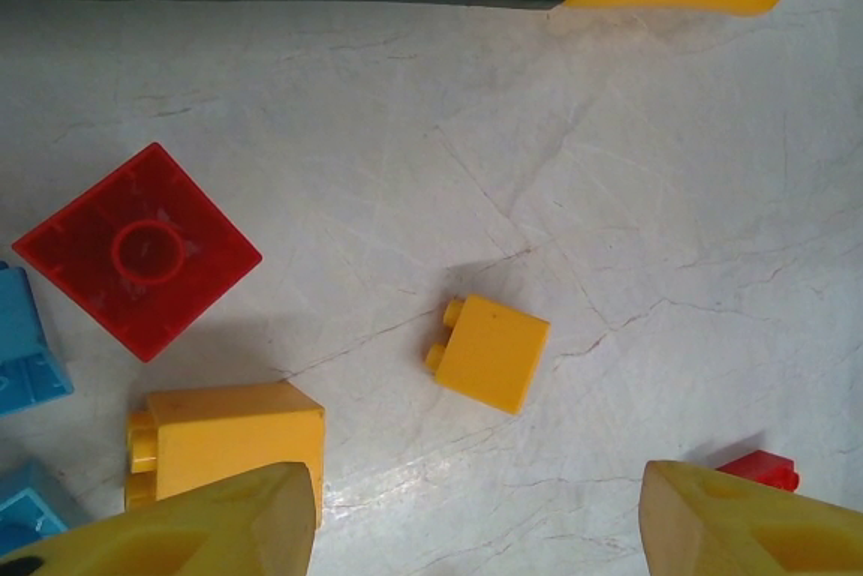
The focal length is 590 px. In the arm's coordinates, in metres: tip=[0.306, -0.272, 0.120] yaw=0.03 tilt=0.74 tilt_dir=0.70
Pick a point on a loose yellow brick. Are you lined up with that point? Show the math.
Loose yellow brick: pixel (490, 351)
Spot straight below the gripper: (316, 408)
Offset right in the picture ≈ 0.061 m
Offset up in the picture ≈ 0.007 m
Picture right, in the arm's axes = (cos(yaw), sin(yaw)) = (cos(0.03), sin(0.03)) = (1.000, 0.030)
Picture up, in the arm's axes = (-sin(yaw), cos(yaw)) = (-0.030, 1.000)
Move = offset right × picture right + offset up × picture up = 0.061 × (1.000, 0.030) + 0.007 × (-0.030, 1.000) = (0.061, 0.009) m
New position = tip + move = (0.306, -0.272) + (0.061, 0.009) = (0.367, -0.263) m
Length of the move = √(0.061² + 0.009²) = 0.062 m
Lined up (within 0.02 m)? 0.062 ≥ 0.02, so no
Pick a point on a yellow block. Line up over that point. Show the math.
Yellow block: pixel (225, 438)
Spot straight below the gripper: (316, 408)
Offset right in the picture ≈ -0.021 m
Offset up in the picture ≈ -0.004 m
Picture right, in the arm's axes = (cos(yaw), sin(yaw)) = (cos(0.03), sin(0.03)) = (1.000, 0.030)
Picture up, in the arm's axes = (-sin(yaw), cos(yaw)) = (-0.030, 1.000)
Move = offset right × picture right + offset up × picture up = -0.021 × (1.000, 0.030) + (-0.004) × (-0.030, 1.000) = (-0.021, -0.005) m
New position = tip + move = (0.306, -0.272) + (-0.021, -0.005) = (0.285, -0.277) m
Length of the move = √((-0.021)² + (-0.005)²) = 0.022 m
Lined up before moving (within 0.02 m)? 0.022 ≥ 0.02, so no
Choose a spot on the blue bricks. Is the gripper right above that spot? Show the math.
Blue bricks: pixel (27, 345)
Spot straight below the gripper: (316, 408)
Offset right in the picture ≈ -0.058 m
Offset up in the picture ≈ 0.022 m
Picture right, in the arm's axes = (cos(yaw), sin(yaw)) = (cos(0.03), sin(0.03)) = (1.000, 0.030)
Picture up, in the arm's axes = (-sin(yaw), cos(yaw)) = (-0.030, 1.000)
Move = offset right × picture right + offset up × picture up = -0.058 × (1.000, 0.030) + 0.022 × (-0.030, 1.000) = (-0.059, 0.020) m
New position = tip + move = (0.306, -0.272) + (-0.059, 0.020) = (0.247, -0.252) m
Length of the move = √((-0.059)² + 0.020²) = 0.062 m
Lined up (within 0.02 m)? 0.062 ≥ 0.02, so no
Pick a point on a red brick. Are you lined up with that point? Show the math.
Red brick: pixel (135, 249)
Spot straight below the gripper: (316, 408)
Offset right in the picture ≈ -0.040 m
Offset up in the picture ≈ 0.040 m
Picture right, in the arm's axes = (cos(yaw), sin(yaw)) = (cos(0.03), sin(0.03)) = (1.000, 0.030)
Picture up, in the arm's axes = (-sin(yaw), cos(yaw)) = (-0.030, 1.000)
Move = offset right × picture right + offset up × picture up = -0.040 × (1.000, 0.030) + 0.040 × (-0.030, 1.000) = (-0.041, 0.039) m
New position = tip + move = (0.306, -0.272) + (-0.041, 0.039) = (0.265, -0.233) m
Length of the move = √((-0.041)² + 0.039²) = 0.057 m
Lined up (within 0.02 m)? 0.057 ≥ 0.02, so no
